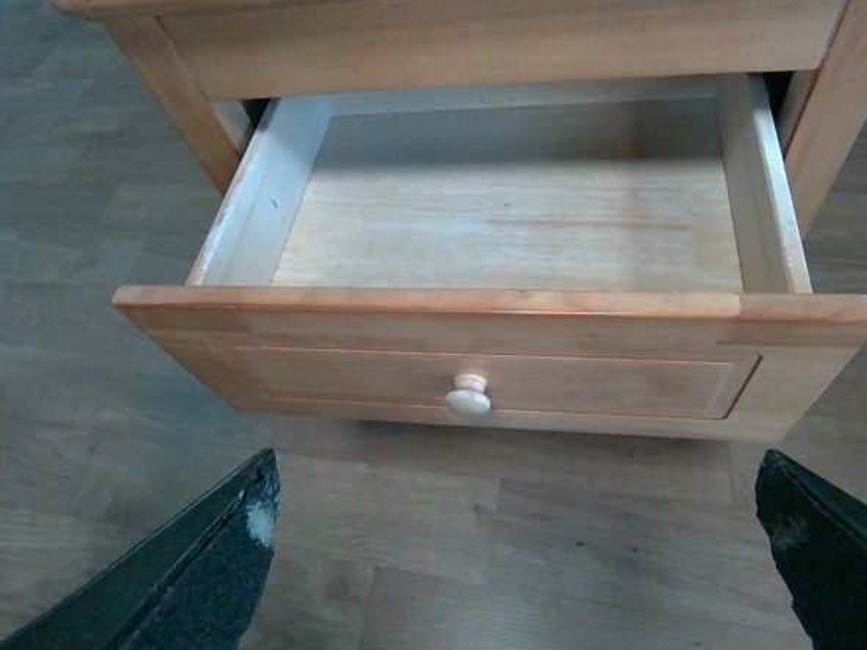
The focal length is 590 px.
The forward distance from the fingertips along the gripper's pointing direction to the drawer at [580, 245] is 0.311 m.
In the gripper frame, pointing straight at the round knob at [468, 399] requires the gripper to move down.
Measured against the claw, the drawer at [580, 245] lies right.
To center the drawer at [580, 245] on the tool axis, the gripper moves 0.076 m right and 0.083 m down.
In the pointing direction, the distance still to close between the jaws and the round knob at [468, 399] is 0.178 m.
